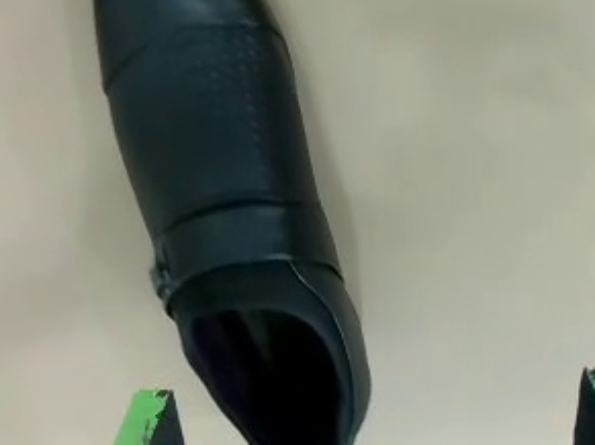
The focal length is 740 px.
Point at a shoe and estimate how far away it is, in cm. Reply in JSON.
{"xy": [199, 80], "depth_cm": 28.9}
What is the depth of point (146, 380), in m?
0.41
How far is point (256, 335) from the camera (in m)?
0.31
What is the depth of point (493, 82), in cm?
34.1
